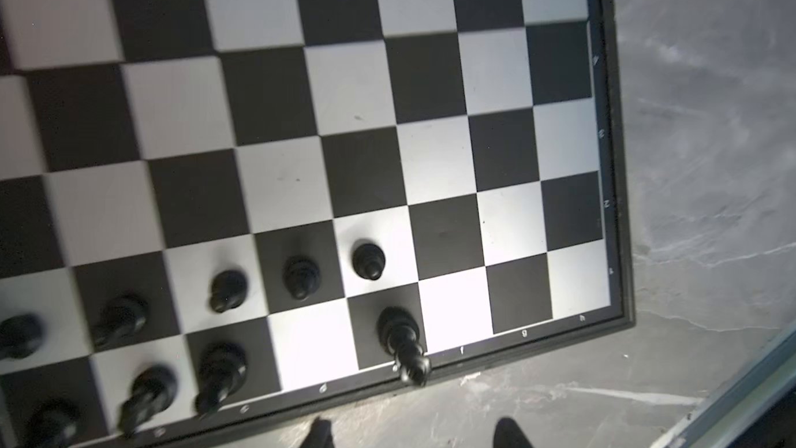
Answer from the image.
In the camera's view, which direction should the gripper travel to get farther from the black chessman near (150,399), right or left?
Right.

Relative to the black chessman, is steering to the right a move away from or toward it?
Away from.

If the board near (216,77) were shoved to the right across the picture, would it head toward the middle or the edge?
The middle.

